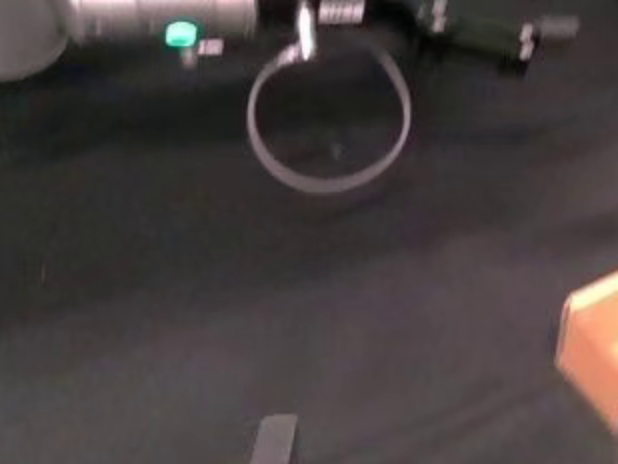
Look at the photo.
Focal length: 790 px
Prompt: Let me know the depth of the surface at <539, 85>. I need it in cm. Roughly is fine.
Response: 48 centimetres

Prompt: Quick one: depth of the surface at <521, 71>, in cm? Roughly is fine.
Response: 35 centimetres

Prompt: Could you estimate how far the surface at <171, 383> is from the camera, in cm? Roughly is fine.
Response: 35 centimetres

